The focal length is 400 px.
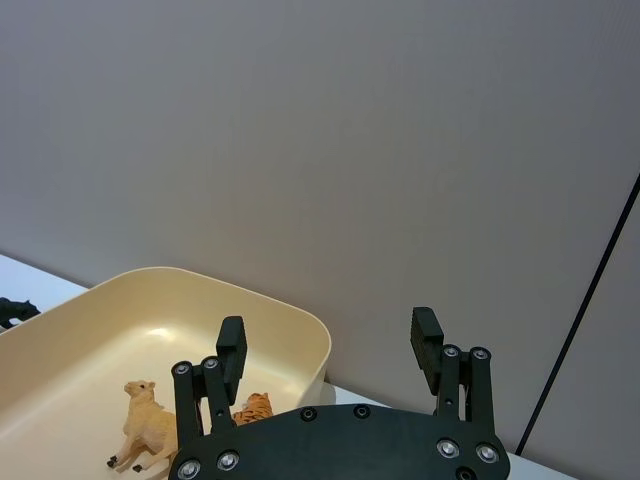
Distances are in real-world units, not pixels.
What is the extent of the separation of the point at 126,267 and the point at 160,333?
0.099 metres

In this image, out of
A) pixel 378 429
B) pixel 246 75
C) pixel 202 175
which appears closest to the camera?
pixel 378 429

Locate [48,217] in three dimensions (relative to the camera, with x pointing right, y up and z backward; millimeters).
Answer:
(-346, 29, -499)

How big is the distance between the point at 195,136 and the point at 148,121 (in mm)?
55

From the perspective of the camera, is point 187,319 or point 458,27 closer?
point 458,27

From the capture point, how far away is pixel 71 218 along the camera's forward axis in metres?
0.482

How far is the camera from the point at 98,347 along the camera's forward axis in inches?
15.69

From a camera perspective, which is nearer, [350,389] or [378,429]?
[378,429]

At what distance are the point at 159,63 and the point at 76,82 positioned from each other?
0.114 meters

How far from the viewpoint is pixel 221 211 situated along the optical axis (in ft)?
1.245

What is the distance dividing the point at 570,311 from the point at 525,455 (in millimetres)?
156

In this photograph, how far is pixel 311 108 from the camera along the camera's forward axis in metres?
0.298

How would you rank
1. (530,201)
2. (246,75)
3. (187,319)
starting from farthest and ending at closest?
(187,319) > (246,75) > (530,201)

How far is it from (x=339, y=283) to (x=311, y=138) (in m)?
0.130

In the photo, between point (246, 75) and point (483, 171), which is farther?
point (246, 75)

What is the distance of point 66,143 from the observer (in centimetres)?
42.9

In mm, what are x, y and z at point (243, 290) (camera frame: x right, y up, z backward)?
(-76, -51, -399)

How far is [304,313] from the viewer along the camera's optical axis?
372 mm

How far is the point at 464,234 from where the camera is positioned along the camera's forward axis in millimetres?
288

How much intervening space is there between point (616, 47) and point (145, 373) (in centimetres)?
44.9

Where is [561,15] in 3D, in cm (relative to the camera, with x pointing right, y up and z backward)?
(13.5, 12.5, -21.7)

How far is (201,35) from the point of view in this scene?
31.0 cm

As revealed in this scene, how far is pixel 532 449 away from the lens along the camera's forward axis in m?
0.340
